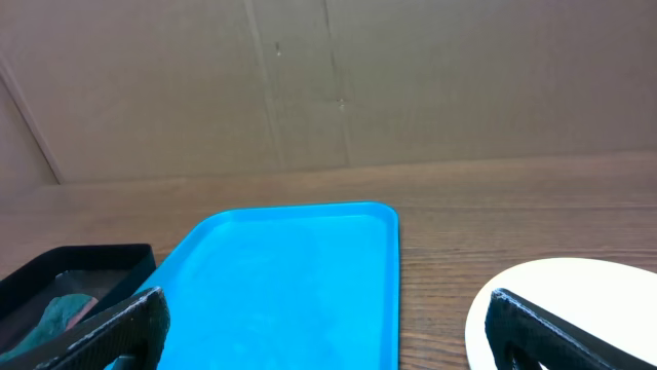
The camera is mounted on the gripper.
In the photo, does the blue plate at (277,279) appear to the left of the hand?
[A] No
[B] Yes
B

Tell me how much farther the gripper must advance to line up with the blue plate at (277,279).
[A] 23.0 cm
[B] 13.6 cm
A

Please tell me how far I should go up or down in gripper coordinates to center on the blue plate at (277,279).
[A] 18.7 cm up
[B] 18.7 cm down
B

